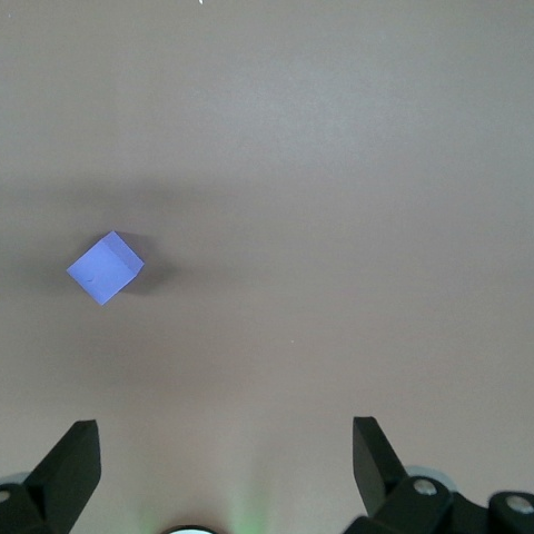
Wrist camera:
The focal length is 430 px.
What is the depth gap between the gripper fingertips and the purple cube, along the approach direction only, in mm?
361 millimetres.

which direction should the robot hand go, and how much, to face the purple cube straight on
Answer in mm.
Left: 160 millimetres / up: 24 millimetres.

